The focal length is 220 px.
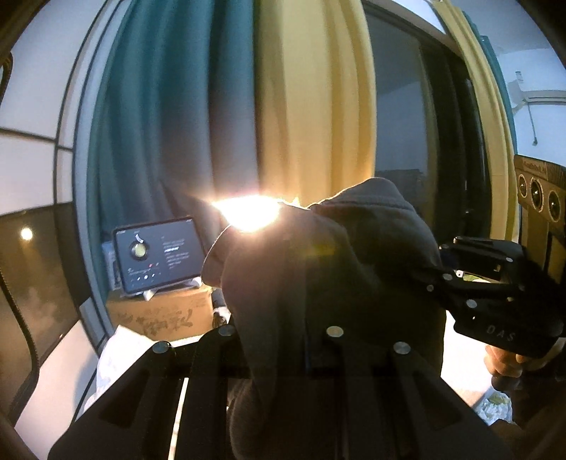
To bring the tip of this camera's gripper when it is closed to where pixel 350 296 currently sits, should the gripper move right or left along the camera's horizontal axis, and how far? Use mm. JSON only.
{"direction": "right", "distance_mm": 39}

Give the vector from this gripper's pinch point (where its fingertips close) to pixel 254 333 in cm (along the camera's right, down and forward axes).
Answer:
(-1.0, 0.3, -5.4)

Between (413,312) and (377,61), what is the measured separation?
3.754 ft

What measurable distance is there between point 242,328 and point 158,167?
0.60 meters

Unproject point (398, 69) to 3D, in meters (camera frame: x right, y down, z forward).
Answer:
(0.573, -0.805, 0.715)

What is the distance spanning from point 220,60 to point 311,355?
2.112ft

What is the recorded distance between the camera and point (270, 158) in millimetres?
542

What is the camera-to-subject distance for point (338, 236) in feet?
0.42

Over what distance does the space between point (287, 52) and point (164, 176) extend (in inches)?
19.10

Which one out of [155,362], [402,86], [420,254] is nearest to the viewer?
[155,362]

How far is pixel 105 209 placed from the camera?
46.1 cm

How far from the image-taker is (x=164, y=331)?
429 mm

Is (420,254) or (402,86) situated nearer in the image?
(420,254)

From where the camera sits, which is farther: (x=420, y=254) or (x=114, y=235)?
(x=114, y=235)

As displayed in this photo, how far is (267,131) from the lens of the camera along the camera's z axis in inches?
20.51

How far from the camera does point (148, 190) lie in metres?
0.52

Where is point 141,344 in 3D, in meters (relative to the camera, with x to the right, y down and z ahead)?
(-0.275, 0.217, 0.322)

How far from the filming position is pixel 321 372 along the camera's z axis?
0.06m

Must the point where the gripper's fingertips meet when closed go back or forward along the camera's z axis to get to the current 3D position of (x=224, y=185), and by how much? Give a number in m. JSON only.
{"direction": "forward", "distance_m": 0.399}

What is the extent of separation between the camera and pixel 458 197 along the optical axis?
876 millimetres

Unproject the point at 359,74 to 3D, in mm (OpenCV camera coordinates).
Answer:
(234, -477, 490)

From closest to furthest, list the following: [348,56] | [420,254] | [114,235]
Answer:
[420,254] → [114,235] → [348,56]

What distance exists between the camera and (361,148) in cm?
57.5

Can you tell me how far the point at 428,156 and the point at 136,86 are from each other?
1264mm

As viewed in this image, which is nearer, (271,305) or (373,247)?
(271,305)

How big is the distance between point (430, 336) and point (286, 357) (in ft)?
0.31

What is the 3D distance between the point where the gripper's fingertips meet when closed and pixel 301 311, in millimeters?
47
